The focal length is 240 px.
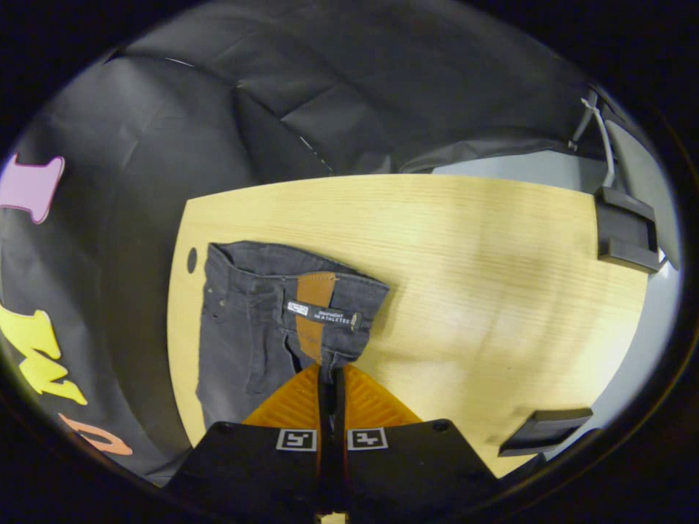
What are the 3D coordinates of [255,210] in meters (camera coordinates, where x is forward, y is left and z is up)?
(0.290, 0.126, 0.080)

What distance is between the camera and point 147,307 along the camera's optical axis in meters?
0.43

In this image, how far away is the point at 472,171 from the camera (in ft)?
2.88

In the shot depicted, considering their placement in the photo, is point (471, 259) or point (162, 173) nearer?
point (471, 259)

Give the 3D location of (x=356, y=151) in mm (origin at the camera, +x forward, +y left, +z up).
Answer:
(877, -38, 523)

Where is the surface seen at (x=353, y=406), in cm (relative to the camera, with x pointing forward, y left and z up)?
(9.0, -0.3, -7.7)

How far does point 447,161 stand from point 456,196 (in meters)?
0.94

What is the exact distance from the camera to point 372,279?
16.8cm

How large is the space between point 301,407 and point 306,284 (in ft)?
0.37

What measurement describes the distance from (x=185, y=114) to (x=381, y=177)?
0.62 m

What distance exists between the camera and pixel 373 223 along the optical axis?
0.652ft

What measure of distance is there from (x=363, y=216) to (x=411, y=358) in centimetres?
14.2

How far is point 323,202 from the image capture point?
23.0 centimetres

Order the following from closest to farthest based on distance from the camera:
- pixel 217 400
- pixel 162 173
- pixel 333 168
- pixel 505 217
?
pixel 505 217
pixel 217 400
pixel 162 173
pixel 333 168

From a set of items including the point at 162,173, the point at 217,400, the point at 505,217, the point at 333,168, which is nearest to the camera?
the point at 505,217

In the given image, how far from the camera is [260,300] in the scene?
228 mm

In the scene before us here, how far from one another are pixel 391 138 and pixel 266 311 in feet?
2.95

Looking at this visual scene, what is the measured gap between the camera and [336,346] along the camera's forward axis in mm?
149

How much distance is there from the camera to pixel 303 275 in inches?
7.93

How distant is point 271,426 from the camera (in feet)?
0.23

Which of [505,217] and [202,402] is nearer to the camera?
[505,217]

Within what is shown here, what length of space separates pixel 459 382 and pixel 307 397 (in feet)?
0.39

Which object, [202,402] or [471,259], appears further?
[202,402]
